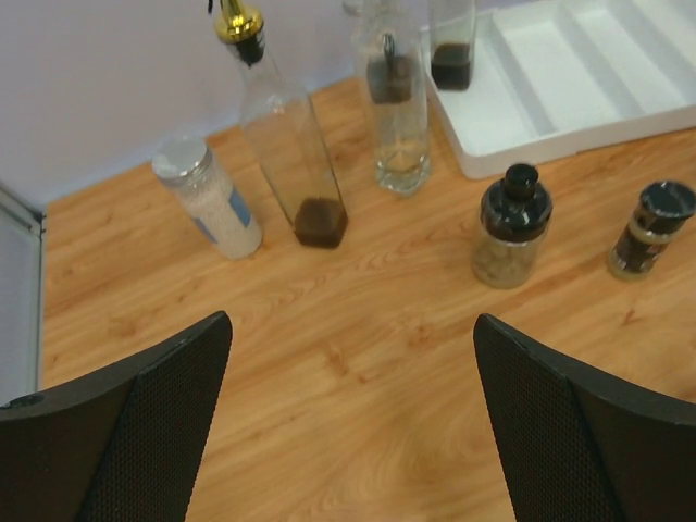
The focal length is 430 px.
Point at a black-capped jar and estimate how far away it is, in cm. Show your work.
Position in the image: (516, 206)
Edges: (479, 219), (545, 233)
Size in the image = sqrt((545 - 479)^2 + (233 - 219)^2) = 67 px
True size: about 5.6 cm
Distance from the camera = focal length * true size / size in the image = 430 * 5.6 / 67 = 35.9 cm
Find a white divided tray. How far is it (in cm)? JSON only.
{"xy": [573, 76], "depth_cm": 56.5}
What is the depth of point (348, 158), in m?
0.57
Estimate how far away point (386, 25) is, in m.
0.46
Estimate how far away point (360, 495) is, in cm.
36.4
